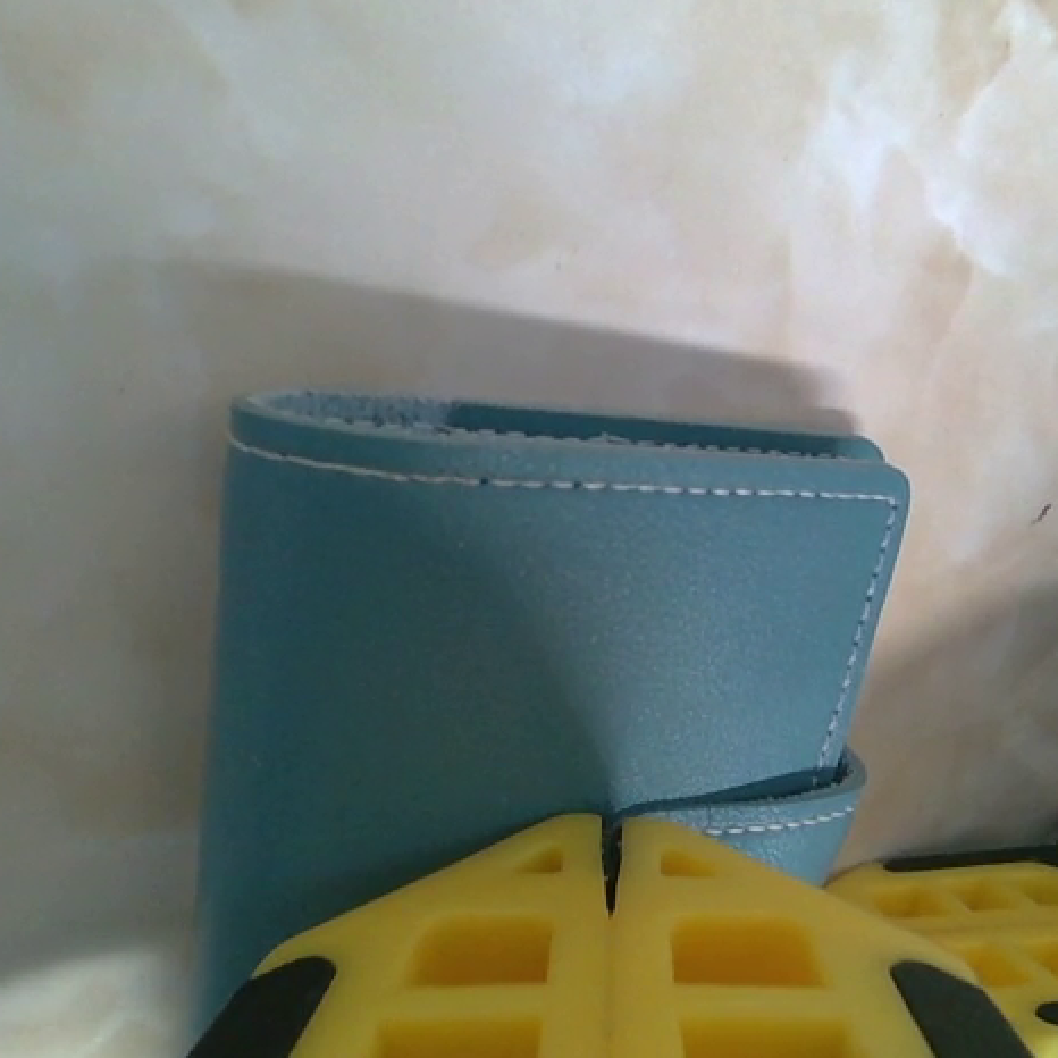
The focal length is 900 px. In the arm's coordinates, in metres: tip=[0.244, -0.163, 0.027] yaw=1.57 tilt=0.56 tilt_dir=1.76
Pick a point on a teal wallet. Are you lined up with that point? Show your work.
Teal wallet: pixel (552, 645)
Where the gripper would land: (536, 781)
Offset right in the picture ≈ -0.006 m
Offset up in the picture ≈ 0.026 m
Picture right, in the arm's axes = (cos(yaw), sin(yaw)) = (cos(1.57), sin(1.57)) = (0.001, 1.000)
Picture up, in the arm's axes = (-sin(yaw), cos(yaw)) = (-1.000, 0.001)
Move = offset right × picture right + offset up × picture up = -0.006 × (0.001, 1.000) + 0.026 × (-1.000, 0.001) = (-0.026, -0.006) m
Target = tip + move = (0.244, -0.163) + (-0.026, -0.006) = (0.218, -0.169) m
Distance to move = √((-0.026)² + (-0.006)²) = 0.027 m
Lined up (within 0.02 m)? 0.027 ≥ 0.02, so no
